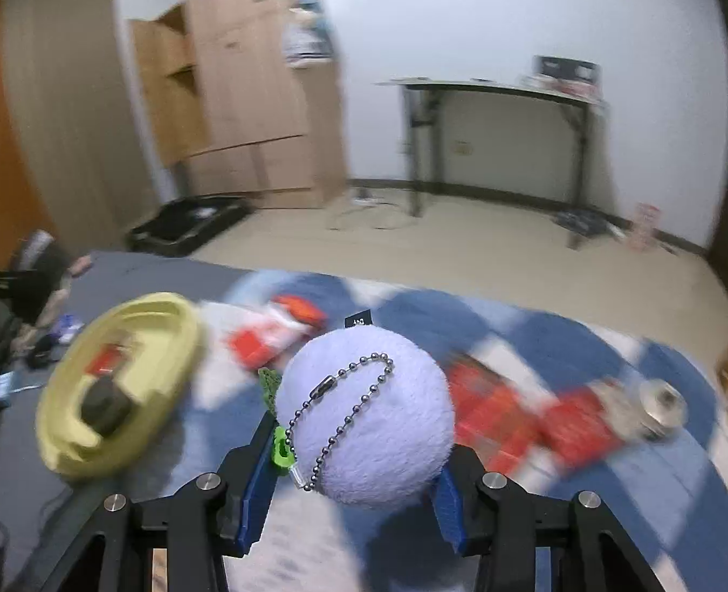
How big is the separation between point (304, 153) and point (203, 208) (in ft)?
2.66

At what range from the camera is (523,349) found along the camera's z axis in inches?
13.01

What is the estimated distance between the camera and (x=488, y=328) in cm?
36.5

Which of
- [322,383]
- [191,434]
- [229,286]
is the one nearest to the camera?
[322,383]

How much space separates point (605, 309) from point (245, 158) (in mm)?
2129

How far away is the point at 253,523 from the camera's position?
68 mm

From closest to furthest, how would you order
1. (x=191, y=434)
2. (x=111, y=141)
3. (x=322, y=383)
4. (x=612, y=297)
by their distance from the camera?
(x=322, y=383), (x=191, y=434), (x=612, y=297), (x=111, y=141)

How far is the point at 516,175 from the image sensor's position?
5.892 feet

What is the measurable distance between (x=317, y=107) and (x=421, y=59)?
689mm

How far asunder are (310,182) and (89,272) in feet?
4.62

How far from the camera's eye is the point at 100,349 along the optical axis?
40.8 centimetres

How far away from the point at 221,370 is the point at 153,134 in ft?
7.58

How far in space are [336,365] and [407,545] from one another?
0.19 m

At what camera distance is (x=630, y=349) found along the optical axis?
0.29 metres

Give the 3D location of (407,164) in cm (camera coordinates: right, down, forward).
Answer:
(28.8, -85.1, 206.0)

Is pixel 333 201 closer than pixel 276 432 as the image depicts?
No

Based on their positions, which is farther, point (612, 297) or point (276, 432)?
point (612, 297)

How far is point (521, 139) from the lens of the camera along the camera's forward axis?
1658 millimetres

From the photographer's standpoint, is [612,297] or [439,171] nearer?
[612,297]

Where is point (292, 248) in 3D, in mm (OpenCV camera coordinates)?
(-358, -245, 1682)

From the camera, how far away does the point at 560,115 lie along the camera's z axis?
57.56 inches

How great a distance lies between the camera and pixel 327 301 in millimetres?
447

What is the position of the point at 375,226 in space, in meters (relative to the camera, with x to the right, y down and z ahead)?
(0.060, -0.365, 1.764)
